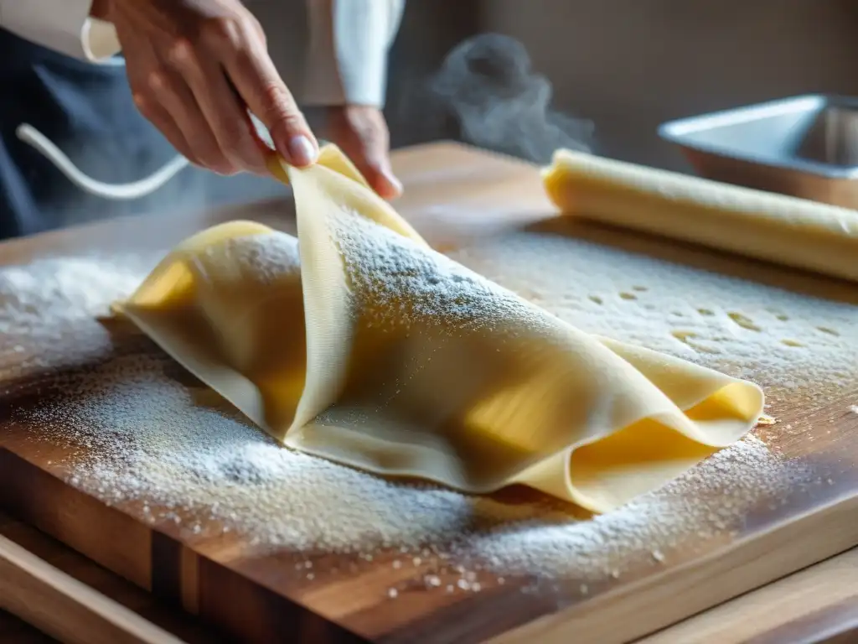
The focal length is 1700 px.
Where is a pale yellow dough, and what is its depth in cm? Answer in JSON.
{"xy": [425, 358], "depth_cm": 95.9}
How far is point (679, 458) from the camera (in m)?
0.908
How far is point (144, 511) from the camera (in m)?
0.869
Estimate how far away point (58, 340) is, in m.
1.072
